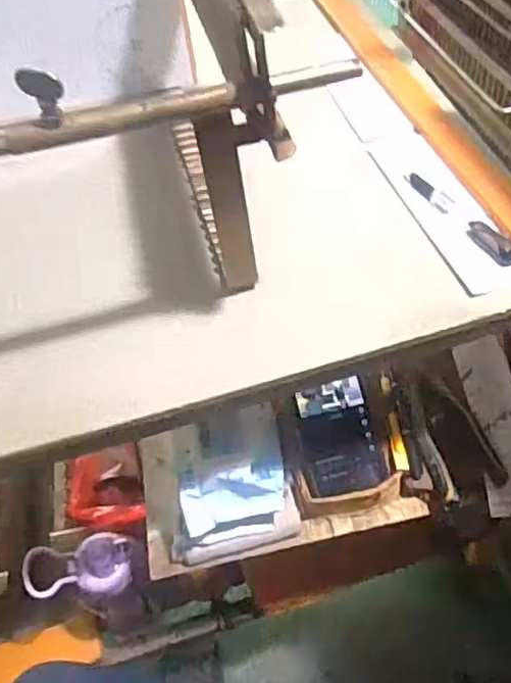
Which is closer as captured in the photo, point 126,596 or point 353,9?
point 353,9

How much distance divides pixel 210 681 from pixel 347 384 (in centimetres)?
65.7

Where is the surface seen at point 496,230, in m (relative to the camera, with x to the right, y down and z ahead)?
(0.200, -0.092, 0.513)

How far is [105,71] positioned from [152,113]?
36.6cm

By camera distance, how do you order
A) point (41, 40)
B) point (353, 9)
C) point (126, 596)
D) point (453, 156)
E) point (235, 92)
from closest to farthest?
1. point (235, 92)
2. point (453, 156)
3. point (41, 40)
4. point (353, 9)
5. point (126, 596)

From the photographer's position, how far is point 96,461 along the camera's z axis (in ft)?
2.981

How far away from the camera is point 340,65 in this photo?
1.185 feet

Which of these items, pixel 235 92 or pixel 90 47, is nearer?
pixel 235 92

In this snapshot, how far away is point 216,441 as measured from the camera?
611 millimetres

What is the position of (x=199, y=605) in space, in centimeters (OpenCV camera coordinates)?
(-7.5, 36.2, 89.6)

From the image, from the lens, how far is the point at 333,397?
2.180 feet

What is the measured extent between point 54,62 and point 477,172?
0.440 m

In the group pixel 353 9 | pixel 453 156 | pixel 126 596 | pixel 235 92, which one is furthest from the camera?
pixel 126 596

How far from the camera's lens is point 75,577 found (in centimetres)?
73.8

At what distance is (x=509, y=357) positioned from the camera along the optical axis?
0.634m

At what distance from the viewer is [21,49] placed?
2.111ft

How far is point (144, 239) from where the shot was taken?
582mm

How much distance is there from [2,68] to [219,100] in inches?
15.55

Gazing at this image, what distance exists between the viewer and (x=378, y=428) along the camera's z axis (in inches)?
26.85

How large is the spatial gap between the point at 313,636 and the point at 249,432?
616 millimetres

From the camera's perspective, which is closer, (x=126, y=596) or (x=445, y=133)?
(x=445, y=133)

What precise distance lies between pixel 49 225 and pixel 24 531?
1.525 feet

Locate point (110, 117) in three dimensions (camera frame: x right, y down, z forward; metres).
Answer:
(-0.079, -0.123, 0.353)
